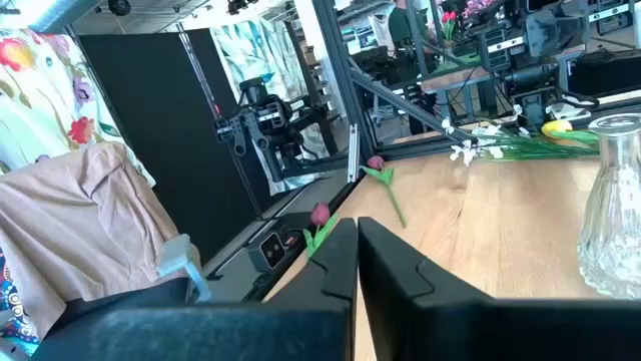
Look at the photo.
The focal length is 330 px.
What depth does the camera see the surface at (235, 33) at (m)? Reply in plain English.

Maybe 3.126m.

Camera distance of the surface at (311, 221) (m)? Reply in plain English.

Roughly 0.590m.

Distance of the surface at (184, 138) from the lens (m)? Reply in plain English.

It's 2.643m away.

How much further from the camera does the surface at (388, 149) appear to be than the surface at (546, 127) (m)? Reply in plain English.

About 0.248m.

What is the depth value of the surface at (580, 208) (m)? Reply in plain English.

It's about 0.392m away.

